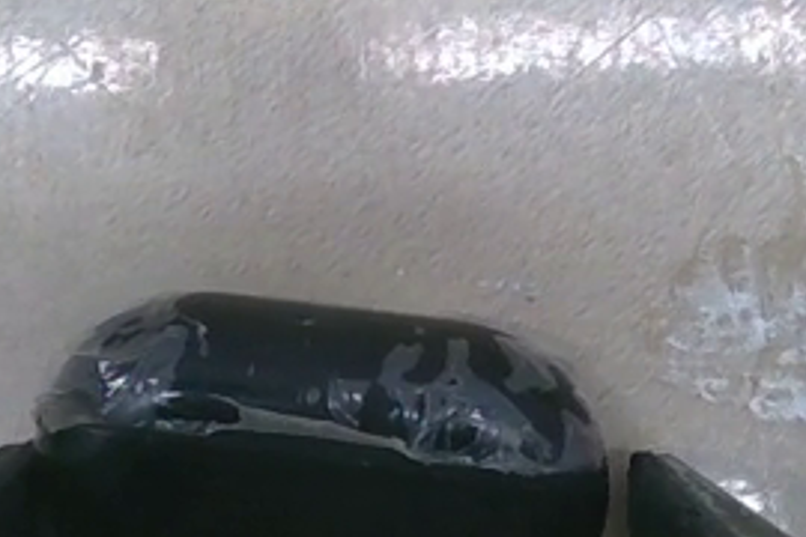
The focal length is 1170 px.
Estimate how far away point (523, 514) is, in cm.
13.0
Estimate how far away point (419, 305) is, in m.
0.150
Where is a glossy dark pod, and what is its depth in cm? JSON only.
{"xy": [320, 502], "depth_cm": 12.8}
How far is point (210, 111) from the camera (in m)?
0.148
